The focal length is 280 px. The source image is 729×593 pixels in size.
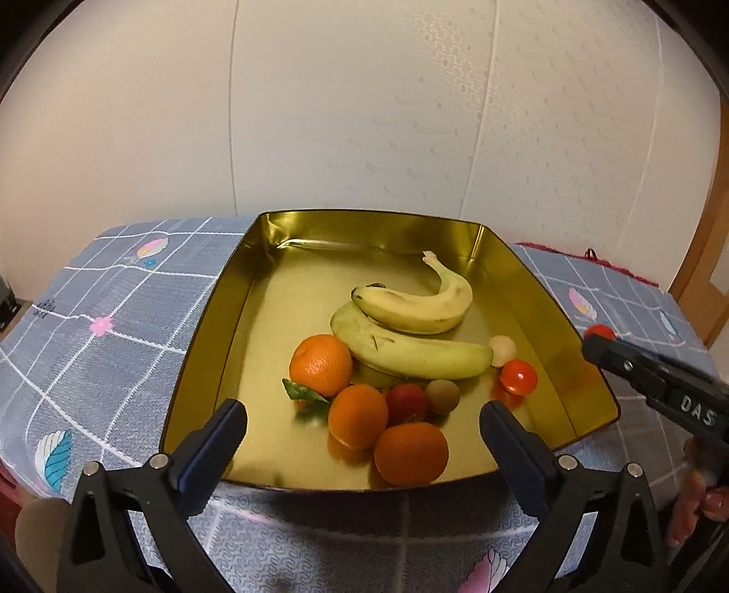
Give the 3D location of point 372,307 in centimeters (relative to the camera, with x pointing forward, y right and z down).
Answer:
(21.5, 0.8, -0.8)

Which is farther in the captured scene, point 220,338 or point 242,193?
point 242,193

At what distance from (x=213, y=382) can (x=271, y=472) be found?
0.074 metres

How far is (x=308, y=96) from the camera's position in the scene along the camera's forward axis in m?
0.316

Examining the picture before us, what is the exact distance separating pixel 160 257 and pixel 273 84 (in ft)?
1.006

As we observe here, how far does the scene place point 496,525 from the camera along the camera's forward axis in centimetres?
12.1

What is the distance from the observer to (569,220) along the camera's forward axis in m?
0.403

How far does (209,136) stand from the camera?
0.350 meters

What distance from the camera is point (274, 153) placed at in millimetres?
379

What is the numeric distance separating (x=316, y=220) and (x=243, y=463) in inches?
10.26

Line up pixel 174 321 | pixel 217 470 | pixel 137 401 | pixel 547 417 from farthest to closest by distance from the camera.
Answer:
pixel 174 321 → pixel 547 417 → pixel 137 401 → pixel 217 470

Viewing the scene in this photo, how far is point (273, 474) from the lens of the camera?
0.142 meters

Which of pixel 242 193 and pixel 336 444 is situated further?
pixel 242 193

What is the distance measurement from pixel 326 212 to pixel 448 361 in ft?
0.706

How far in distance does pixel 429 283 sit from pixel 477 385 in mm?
133

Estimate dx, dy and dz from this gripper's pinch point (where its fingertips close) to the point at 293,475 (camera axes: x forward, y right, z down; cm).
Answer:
(1.3, -4.0, 5.8)

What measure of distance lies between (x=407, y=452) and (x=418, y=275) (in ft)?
0.712

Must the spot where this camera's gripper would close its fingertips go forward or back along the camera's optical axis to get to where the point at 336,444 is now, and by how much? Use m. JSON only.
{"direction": "forward", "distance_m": 0.031}

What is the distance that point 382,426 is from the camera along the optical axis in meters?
0.150

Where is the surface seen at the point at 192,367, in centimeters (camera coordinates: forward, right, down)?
(14.1, -9.9, 2.9)

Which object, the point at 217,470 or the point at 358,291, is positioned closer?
the point at 217,470

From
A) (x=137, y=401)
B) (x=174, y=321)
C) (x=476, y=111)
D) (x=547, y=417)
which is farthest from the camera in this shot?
(x=476, y=111)

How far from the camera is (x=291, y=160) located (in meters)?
0.389

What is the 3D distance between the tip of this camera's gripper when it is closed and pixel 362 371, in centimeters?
7.3

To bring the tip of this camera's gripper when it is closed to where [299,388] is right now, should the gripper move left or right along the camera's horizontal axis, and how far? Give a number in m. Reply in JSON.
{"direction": "left", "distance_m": 0.037}

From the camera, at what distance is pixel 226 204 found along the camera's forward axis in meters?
0.438

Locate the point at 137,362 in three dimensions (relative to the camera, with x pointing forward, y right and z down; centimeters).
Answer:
(18.3, -19.4, 3.9)
